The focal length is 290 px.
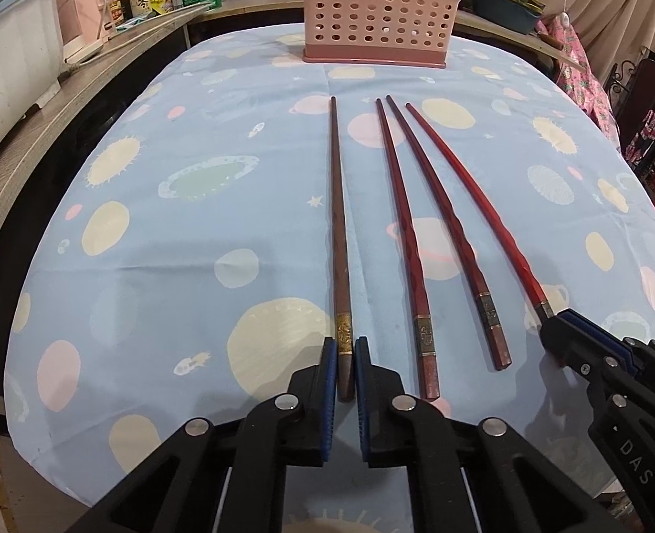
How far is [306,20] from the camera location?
0.816 ft

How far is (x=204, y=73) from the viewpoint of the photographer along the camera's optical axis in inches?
11.50

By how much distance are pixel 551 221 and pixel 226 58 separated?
1.417 feet

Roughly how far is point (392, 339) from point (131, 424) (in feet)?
0.456

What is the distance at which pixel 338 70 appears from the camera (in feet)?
0.899

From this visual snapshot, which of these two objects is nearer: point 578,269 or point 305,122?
point 578,269

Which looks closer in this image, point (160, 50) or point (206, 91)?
point (206, 91)

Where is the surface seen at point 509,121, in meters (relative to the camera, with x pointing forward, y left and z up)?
(0.233, -0.185, 0.151)

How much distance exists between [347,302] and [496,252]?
0.096 metres

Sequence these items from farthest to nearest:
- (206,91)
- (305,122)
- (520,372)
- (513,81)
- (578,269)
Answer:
(513,81) → (206,91) → (305,122) → (578,269) → (520,372)

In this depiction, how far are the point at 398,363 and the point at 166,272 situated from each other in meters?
0.133

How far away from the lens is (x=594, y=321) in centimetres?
12.8

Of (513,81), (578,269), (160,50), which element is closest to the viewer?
(578,269)

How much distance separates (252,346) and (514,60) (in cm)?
65.2

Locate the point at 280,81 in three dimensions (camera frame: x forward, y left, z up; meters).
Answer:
(0.263, 0.052, 0.195)

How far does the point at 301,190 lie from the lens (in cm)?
17.9

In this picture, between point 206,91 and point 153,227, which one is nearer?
point 153,227

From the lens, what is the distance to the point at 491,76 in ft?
0.983

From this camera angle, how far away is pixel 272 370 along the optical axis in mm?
125

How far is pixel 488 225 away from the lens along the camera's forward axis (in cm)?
16.5

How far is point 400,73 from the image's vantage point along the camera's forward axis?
27.2 cm

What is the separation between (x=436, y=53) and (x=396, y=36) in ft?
0.202

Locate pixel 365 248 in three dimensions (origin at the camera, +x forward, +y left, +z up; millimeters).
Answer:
(157, -20, 10)
